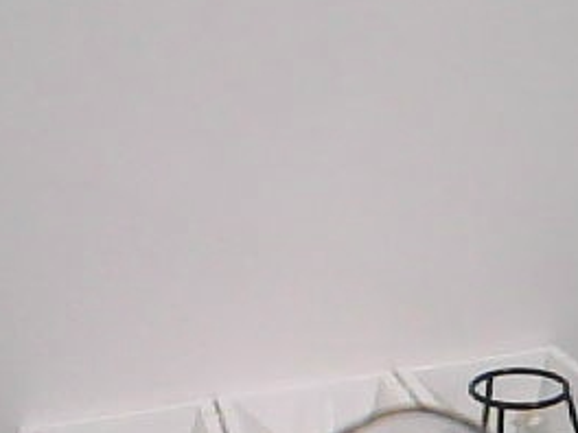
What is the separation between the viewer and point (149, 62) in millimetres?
862

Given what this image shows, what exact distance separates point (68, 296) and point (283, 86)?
0.240 m

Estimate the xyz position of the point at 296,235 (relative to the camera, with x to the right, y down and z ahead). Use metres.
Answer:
(0.007, 0.016, 0.912)

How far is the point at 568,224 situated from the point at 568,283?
0.056 m

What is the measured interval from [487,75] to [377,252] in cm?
17.8

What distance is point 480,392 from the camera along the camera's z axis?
919 millimetres

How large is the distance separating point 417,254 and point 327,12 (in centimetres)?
22.1

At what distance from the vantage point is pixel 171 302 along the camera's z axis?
902mm

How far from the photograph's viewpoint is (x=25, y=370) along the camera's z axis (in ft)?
2.924

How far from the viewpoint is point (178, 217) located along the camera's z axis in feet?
2.919

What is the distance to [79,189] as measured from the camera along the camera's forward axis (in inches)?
34.28

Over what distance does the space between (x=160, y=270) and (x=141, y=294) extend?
2.5 cm

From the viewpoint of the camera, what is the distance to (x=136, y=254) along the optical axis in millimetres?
890

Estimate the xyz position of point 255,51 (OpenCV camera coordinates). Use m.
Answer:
(-0.026, -0.131, 0.875)

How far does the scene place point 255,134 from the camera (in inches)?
34.98

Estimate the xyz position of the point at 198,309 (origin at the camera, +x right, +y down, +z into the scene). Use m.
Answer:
(-0.075, 0.078, 0.908)

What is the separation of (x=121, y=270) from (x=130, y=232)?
0.031 meters

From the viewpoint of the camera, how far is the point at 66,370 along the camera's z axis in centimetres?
89.8
